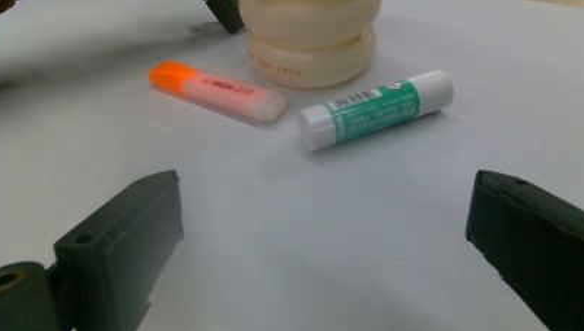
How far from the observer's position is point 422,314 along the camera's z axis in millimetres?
126

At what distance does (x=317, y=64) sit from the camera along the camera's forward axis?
21.6 cm

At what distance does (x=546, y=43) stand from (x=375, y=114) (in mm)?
191

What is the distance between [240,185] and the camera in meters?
0.179

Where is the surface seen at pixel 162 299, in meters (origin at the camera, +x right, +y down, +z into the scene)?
(-0.057, 0.059, 0.139)

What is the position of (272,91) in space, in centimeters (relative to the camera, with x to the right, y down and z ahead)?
(-1.3, -5.1, 21.5)

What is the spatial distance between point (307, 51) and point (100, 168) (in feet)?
0.502

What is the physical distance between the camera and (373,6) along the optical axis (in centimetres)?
20.5

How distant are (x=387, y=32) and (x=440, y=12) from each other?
0.229 feet

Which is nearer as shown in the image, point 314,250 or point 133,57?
point 314,250

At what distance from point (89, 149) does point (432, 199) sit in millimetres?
215

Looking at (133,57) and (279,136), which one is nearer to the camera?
(279,136)

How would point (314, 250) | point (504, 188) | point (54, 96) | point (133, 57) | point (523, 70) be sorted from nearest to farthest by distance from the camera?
point (504, 188) → point (314, 250) → point (523, 70) → point (54, 96) → point (133, 57)

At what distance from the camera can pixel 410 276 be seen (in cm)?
13.7

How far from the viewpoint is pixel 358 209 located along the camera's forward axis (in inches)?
6.37

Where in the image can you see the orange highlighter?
[218,91]

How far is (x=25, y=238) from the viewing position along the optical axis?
16.7 centimetres

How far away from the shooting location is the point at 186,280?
144mm
